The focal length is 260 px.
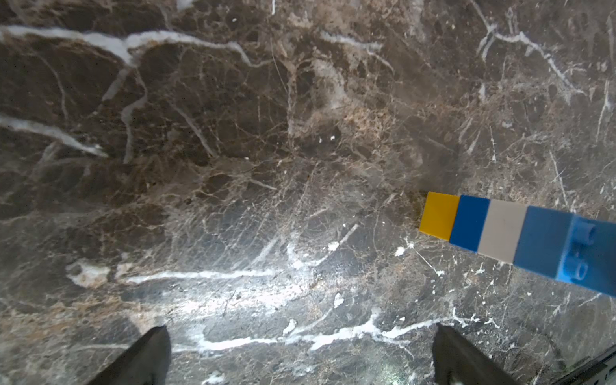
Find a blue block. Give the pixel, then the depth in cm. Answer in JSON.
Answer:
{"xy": [539, 238], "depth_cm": 13.9}

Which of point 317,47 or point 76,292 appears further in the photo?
point 317,47

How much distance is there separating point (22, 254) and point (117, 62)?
9.2 centimetres

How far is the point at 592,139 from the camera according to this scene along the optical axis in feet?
1.087

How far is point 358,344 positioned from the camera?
0.208 m

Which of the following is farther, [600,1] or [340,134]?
[600,1]

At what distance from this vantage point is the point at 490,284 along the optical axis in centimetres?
27.7

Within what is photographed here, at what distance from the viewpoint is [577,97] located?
0.997 ft

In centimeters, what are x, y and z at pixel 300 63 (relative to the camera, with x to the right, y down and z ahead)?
(-0.5, -7.2, 15.9)

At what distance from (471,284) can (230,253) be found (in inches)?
9.35

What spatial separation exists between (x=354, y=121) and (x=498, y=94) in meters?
0.158

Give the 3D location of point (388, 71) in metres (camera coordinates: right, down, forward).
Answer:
(0.056, -0.080, 0.188)

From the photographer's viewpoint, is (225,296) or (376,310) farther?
(376,310)

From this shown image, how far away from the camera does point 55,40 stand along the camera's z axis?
0.110 m

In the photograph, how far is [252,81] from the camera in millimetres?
148

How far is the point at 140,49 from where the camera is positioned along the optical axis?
0.123m

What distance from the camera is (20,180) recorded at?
0.362 ft

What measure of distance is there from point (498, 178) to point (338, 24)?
0.207m
